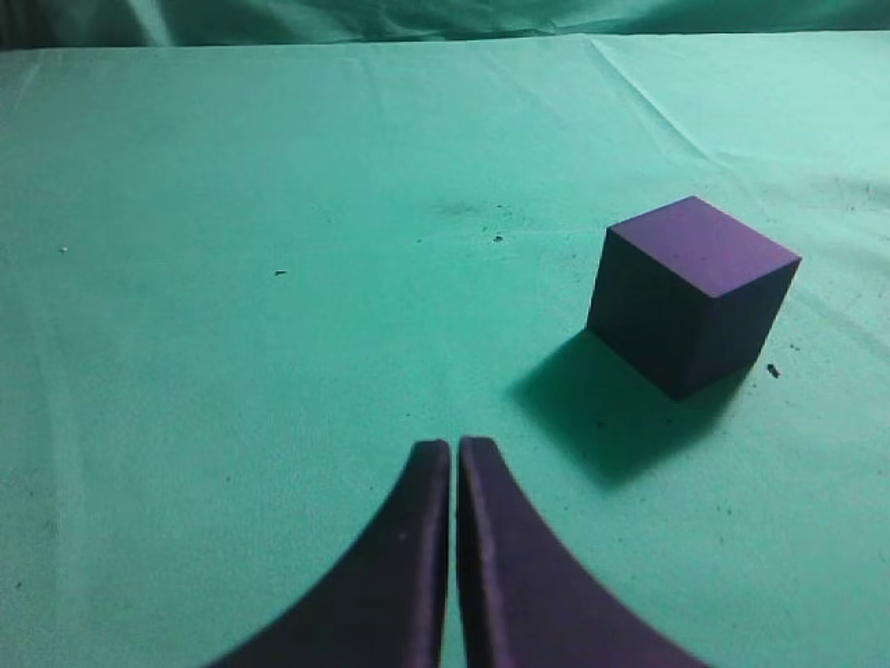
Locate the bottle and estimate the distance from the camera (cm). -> No bottle in view
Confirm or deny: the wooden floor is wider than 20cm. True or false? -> Not found
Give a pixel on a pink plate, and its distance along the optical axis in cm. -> Not visible
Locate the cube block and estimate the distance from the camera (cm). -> 693,292, 27.6cm
